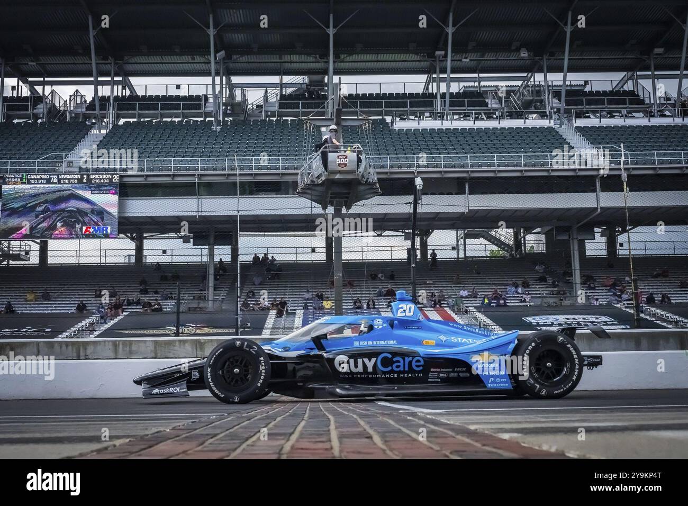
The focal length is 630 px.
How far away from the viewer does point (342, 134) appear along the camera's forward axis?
2927 centimetres

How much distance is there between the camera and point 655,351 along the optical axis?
11.2 metres

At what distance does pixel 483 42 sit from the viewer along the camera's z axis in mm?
32719

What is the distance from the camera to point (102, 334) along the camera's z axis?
19.5 m

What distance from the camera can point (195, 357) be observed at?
491 inches

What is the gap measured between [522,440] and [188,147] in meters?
26.1

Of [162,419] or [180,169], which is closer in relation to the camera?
[162,419]

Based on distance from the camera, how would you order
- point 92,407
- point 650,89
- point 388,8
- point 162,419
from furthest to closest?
1. point 650,89
2. point 388,8
3. point 92,407
4. point 162,419

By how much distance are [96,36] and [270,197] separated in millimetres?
14290

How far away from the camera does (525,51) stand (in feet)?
108

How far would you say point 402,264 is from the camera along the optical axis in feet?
81.5

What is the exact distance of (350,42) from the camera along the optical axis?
3216cm

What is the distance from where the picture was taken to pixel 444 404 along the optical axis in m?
7.04

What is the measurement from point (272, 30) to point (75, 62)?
11.2m

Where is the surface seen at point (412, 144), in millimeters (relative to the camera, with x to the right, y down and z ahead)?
(2985, -4737, 27500)

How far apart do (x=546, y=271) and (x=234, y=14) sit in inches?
729

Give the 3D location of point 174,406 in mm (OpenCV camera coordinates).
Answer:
(-2105, 1908, 7836)

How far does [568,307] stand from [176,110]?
22.5m

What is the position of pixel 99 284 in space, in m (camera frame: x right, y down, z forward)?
(-9.55, 1.23, 24.64)

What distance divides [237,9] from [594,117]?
18.3 meters
